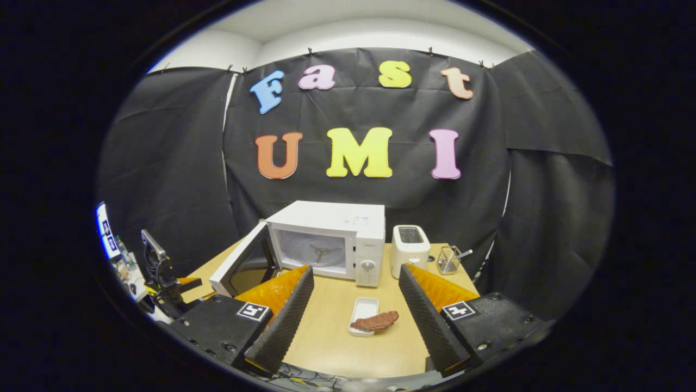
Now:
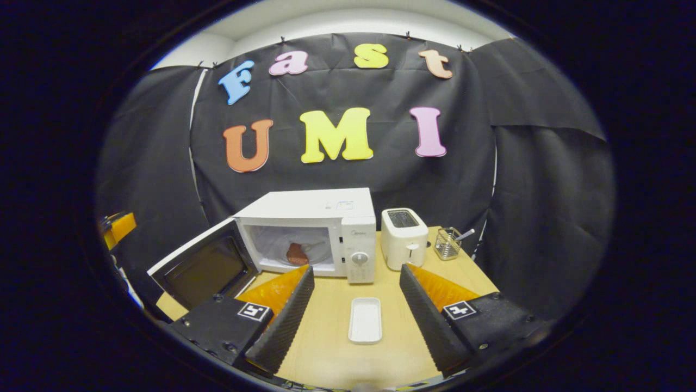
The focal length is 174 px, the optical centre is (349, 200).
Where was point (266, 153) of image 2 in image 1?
[294, 163]
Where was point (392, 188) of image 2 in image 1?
[407, 206]
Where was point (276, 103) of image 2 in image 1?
[305, 117]
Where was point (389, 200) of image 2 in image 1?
[403, 217]
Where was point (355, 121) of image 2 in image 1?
[378, 140]
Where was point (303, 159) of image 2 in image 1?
[328, 172]
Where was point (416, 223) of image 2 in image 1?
[421, 240]
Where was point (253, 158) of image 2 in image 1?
[282, 167]
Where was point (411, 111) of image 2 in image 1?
[430, 133]
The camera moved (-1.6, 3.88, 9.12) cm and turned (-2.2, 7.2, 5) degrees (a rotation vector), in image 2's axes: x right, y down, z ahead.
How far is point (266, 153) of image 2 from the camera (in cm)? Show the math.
Same point in image 1: (294, 163)
Lens distortion: too large to triangulate
Depth ≈ 77.0 cm
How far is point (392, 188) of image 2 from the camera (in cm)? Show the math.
Same point in image 1: (407, 206)
Lens distortion: small
With the camera's turn undone = (407, 206) rotated by (2.2, -7.2, -5) degrees = (384, 195)
Disparity in x = 384 - 392 = -8 px, too small to triangulate
Depth ≈ 85.2 cm
